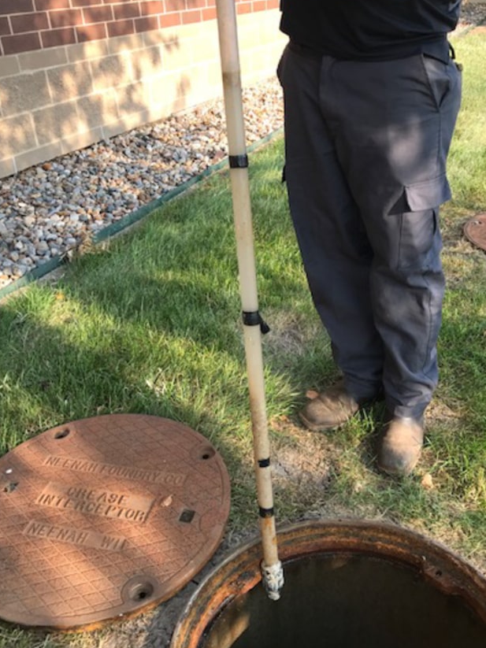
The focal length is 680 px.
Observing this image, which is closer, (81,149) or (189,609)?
(189,609)

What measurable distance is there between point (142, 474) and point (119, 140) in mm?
3839

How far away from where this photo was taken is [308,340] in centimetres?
283

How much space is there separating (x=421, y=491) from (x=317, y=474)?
328mm

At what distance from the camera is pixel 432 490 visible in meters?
2.09

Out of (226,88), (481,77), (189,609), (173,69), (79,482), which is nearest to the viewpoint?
(226,88)

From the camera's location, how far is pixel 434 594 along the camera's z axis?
1784 millimetres

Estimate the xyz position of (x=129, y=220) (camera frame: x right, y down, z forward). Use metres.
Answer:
(-0.67, -0.62, 4.03)

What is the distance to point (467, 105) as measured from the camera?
6.30m

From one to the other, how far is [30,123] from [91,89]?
0.67 m

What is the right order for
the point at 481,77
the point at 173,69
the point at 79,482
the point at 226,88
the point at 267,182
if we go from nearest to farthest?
the point at 226,88, the point at 79,482, the point at 267,182, the point at 173,69, the point at 481,77

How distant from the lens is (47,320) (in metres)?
2.97

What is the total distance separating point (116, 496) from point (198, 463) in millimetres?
275

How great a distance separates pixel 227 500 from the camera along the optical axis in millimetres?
2012

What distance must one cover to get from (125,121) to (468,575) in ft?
15.4

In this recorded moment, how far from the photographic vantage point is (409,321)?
6.89 ft

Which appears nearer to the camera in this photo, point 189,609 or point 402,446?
point 189,609

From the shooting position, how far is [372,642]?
198 centimetres

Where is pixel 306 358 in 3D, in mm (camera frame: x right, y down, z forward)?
(253, 139, 2702)

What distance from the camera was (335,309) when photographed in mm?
2298

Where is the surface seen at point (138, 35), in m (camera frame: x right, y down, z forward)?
(-0.83, -2.29, 5.42)

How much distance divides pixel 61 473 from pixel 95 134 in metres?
3.67

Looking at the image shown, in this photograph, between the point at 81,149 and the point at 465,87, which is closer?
the point at 81,149
